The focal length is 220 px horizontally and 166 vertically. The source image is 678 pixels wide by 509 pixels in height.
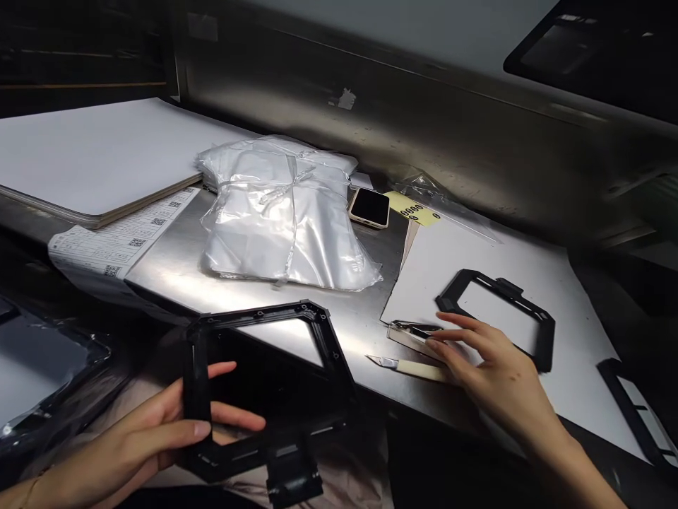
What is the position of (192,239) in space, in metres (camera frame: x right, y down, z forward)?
(-0.184, -0.025, 0.248)

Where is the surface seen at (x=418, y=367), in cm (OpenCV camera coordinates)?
(7.5, 15.0, 25.6)

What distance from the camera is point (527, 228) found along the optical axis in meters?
0.649

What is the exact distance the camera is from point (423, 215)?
1.743 feet

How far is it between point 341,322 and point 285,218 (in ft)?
0.632

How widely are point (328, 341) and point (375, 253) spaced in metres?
0.195

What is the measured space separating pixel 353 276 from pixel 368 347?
0.104 m

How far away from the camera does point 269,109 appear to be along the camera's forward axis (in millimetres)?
494

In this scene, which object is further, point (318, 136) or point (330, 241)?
point (318, 136)

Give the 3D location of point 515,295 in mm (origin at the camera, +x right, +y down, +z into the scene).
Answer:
(255, 82, 419)

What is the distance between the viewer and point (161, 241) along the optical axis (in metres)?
0.228

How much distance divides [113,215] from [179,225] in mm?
73

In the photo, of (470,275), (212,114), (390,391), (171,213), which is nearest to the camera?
(390,391)

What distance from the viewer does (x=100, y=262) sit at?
176 millimetres

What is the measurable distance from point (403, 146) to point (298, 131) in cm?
25.3

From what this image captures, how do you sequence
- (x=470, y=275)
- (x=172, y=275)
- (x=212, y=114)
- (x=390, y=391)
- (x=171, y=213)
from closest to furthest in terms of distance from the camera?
(x=172, y=275) → (x=390, y=391) → (x=171, y=213) → (x=470, y=275) → (x=212, y=114)

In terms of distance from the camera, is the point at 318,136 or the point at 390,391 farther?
the point at 318,136

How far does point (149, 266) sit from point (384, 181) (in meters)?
0.576

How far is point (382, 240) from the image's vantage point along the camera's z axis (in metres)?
0.412

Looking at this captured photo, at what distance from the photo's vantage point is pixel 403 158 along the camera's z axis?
0.556 meters

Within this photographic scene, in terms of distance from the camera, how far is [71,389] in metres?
0.182

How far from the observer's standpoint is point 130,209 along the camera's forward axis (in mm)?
218

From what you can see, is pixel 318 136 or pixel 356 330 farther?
pixel 318 136
